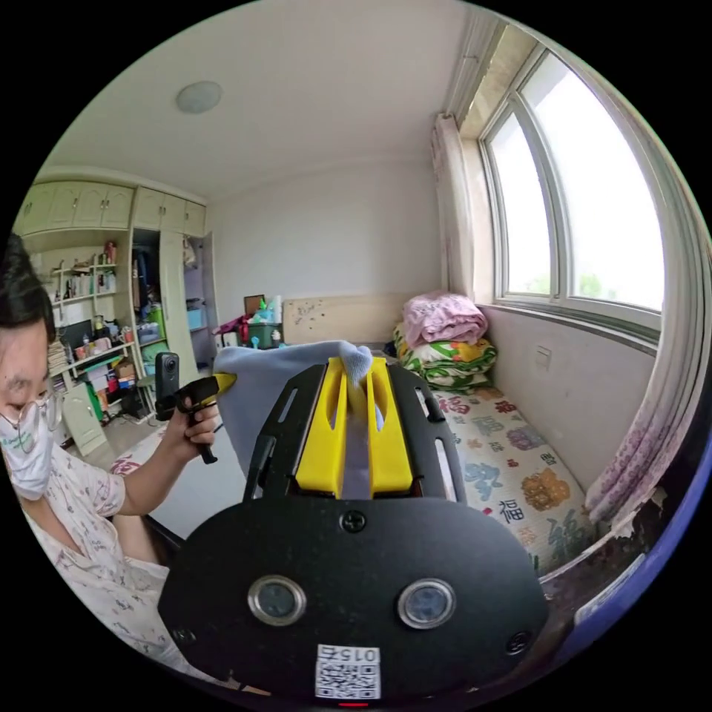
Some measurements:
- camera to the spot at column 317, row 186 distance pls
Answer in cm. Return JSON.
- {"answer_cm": 229}
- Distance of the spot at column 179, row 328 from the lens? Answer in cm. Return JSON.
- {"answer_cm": 250}
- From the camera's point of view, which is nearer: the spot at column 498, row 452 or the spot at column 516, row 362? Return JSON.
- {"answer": "spot at column 498, row 452"}
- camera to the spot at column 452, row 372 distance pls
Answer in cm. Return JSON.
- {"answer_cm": 135}
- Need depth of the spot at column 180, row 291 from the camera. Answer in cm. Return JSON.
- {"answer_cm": 243}
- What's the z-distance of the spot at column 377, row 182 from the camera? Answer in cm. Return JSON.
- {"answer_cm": 217}
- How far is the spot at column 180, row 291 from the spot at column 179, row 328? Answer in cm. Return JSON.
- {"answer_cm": 55}
